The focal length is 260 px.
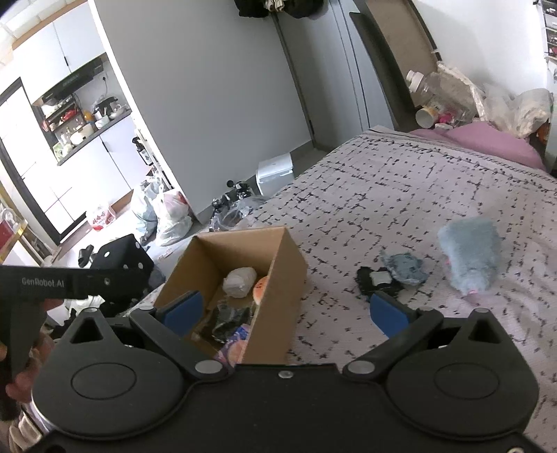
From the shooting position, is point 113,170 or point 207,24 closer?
point 207,24

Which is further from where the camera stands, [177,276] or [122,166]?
[122,166]

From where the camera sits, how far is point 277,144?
1.564 metres

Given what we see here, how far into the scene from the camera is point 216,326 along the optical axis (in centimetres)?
30.7

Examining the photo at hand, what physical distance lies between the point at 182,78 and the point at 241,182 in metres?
0.653

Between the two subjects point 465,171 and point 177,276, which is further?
point 465,171

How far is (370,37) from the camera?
56.2cm

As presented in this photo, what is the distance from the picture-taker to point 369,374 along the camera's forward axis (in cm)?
5.3

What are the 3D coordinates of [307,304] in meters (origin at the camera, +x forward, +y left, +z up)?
(0.338, -0.030, -0.100)

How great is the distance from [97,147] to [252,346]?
8.053ft

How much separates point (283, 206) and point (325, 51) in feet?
3.624

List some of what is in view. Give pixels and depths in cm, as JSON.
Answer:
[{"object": "small blue-grey plush", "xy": [404, 267], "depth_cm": 30.0}, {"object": "blue planet-print tissue pack", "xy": [235, 343], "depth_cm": 27.1}, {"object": "patterned bedspread", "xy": [418, 188], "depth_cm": 42.0}, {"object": "grey-blue fluffy toy", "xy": [468, 258], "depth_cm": 23.1}, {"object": "black dice cushion", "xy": [122, 258], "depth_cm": 104.5}, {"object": "open cardboard box", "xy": [279, 279], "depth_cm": 27.8}]

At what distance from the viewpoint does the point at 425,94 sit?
1.987 feet

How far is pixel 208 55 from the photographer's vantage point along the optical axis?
1087mm

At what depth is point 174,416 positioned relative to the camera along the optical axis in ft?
0.125

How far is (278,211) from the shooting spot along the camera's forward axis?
498 mm

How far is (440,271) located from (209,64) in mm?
1367

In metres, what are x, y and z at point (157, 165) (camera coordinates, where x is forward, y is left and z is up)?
(1.418, 0.783, 0.390)
